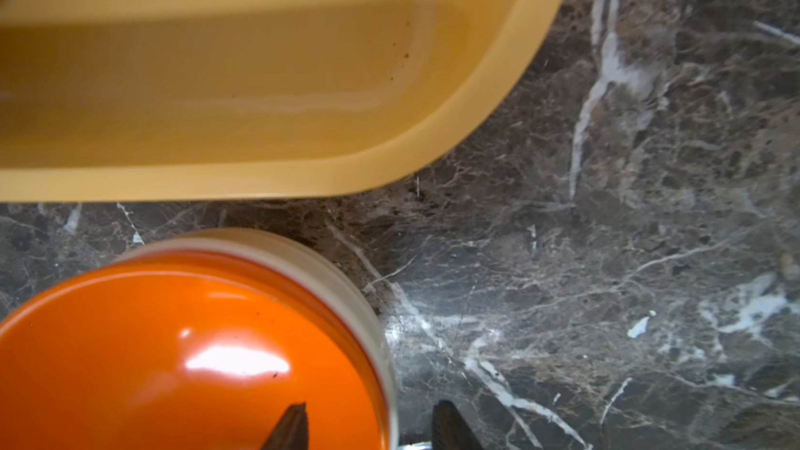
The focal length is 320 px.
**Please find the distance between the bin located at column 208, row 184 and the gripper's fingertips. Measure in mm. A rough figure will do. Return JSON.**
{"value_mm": 74}

